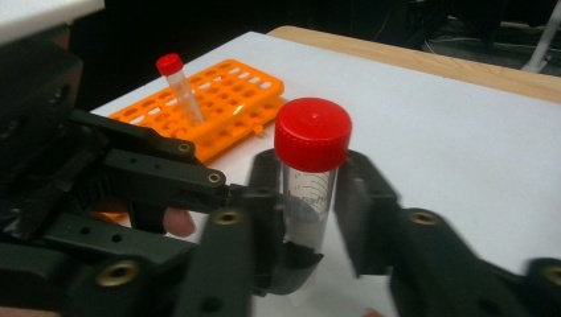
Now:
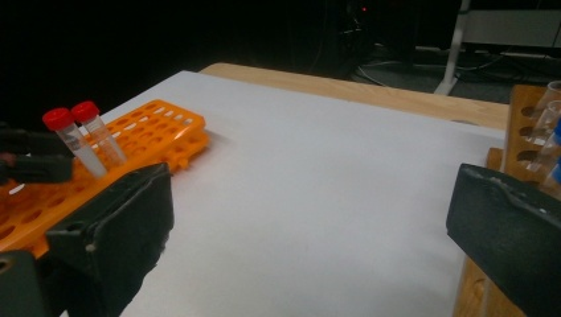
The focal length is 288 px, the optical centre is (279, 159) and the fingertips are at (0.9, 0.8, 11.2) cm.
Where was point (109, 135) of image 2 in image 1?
[188, 91]
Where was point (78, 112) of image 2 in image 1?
[164, 64]
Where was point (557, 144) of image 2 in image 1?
out of view
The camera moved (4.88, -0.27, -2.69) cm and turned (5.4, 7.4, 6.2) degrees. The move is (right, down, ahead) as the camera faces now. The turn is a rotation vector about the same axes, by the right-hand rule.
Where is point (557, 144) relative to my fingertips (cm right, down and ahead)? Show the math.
Same point in image 1: out of view, so can't triangulate
Depth ≈ 16.2 cm
Right of the camera ≈ 15.8 cm
Down from the camera ≈ -0.8 cm
Offset = (right, down, depth) - fingertips = (15.8, -0.8, 16.2) - (0.9, 0.8, 11.2) = (14.9, -1.6, 5.0) cm
Is that point where the fingertips would close? no
